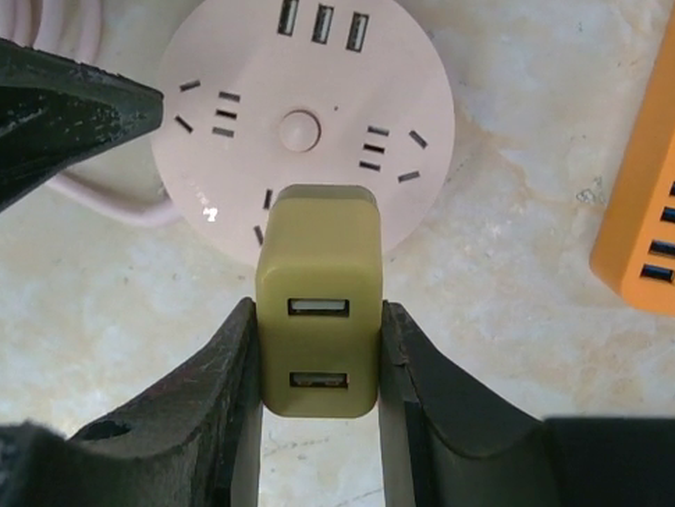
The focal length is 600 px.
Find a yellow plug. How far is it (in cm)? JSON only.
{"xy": [318, 276], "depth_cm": 11.8}
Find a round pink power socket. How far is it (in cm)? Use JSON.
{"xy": [302, 80], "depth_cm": 20.6}
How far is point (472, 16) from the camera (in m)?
0.23
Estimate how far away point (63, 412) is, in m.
0.28
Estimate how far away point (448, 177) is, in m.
0.24
